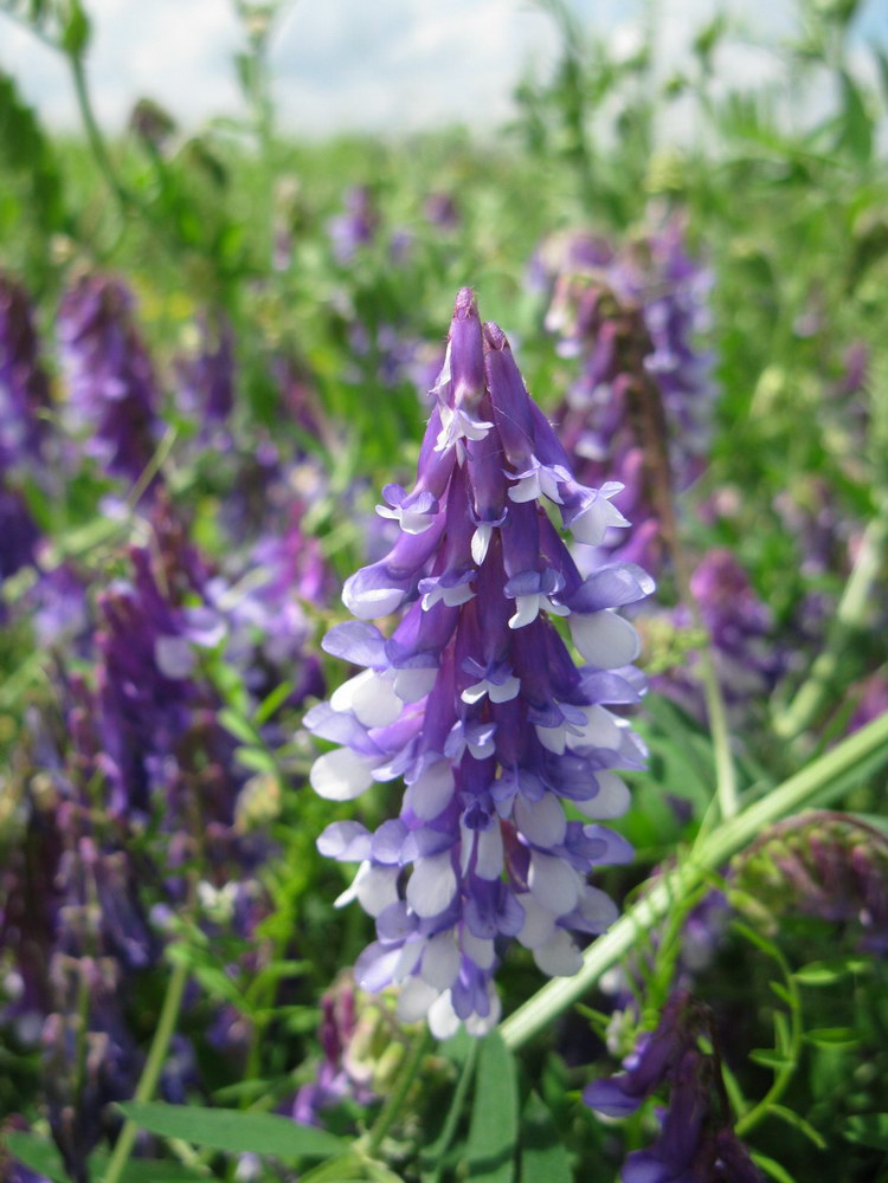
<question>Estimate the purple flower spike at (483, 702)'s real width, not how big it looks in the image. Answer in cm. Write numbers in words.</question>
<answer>two centimetres</answer>
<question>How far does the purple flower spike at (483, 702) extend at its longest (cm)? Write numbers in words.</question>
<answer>five centimetres</answer>
